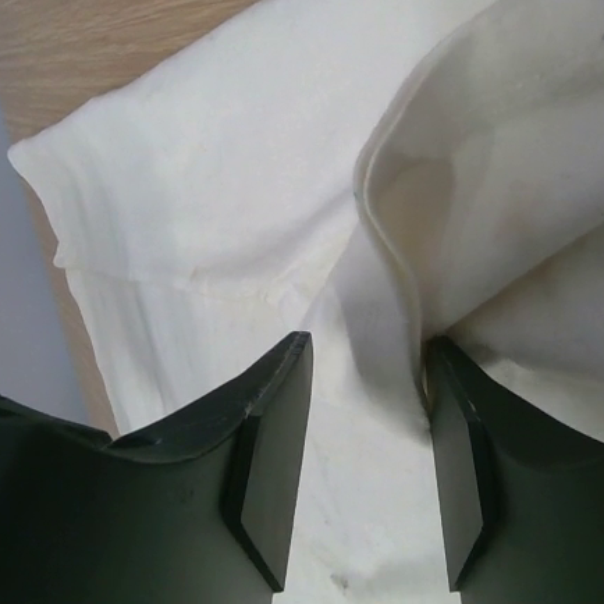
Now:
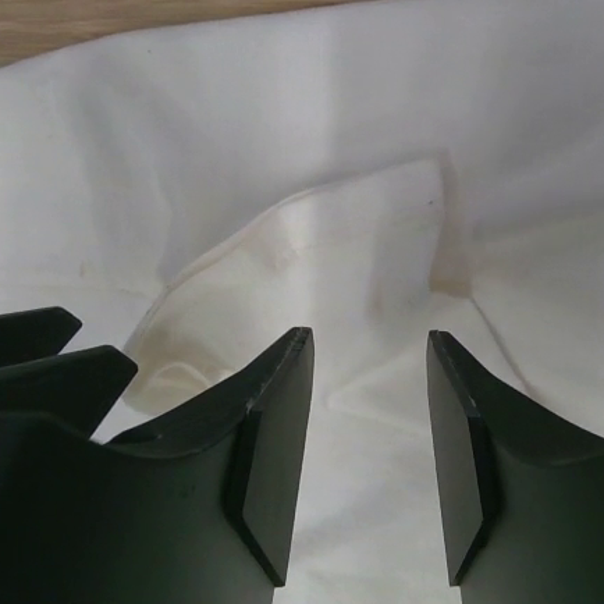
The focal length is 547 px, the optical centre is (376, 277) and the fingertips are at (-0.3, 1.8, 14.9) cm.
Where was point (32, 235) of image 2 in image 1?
[160, 241]
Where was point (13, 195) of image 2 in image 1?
[145, 203]
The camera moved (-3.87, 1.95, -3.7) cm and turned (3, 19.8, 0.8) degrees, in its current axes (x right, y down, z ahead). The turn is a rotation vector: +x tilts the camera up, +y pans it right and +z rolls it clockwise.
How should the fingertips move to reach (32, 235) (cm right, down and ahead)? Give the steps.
Match in image 1: (160, 241)
Lens distortion: small
Corrected for the turn = (160, 241) rotated by (-3, -19.8, -0.8) degrees = (-105, 270)
Shift in x = -105 − 32 = -137 px
Pixels from centre = -105 − 376 = -481 px
Depth = (focal length × move right − pixels from centre × move ahead) / shift = (547 × (-3.87) − (-481) × (-3.7)) / (-137) = (-2116.89 − 1779.7) / (-137) = -3896.59 / (-137) = 28.4 cm
Right of the camera ≈ -18.0 cm
Down from the camera ≈ -2.2 cm
From the fingertips = (right, down, depth) − fingertips = (-18.0, -2.2, 28.4) − (-0.3, 1.8, 14.9) = (-17.7, -4.0, 13.5) cm
Is that point where the fingertips would close? no
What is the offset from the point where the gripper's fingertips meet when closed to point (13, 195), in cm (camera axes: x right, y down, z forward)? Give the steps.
Match in image 1: (145, 203)
Lens distortion: small
Corrected for the turn = (145, 203) rotated by (-3, -19.8, -0.8) degrees = (-127, 223)
Shift in x = -127 − 13 = -140 px
Pixels from centre = -127 − 376 = -503 px
Depth = (focal length × move right − pixels from centre × move ahead) / shift = (547 × (-3.87) − (-503) × (-3.7)) / (-140) = (-2116.89 − 1861.1) / (-140) = -3977.99 / (-140) = 28.4 cm
Right of the camera ≈ -19.1 cm
Down from the camera ≈ -4.3 cm
From the fingertips = (right, down, depth) − fingertips = (-19.1, -4.3, 28.4) − (-0.3, 1.8, 14.9) = (-18.8, -6.1, 13.5) cm
Is that point where the fingertips would close? no
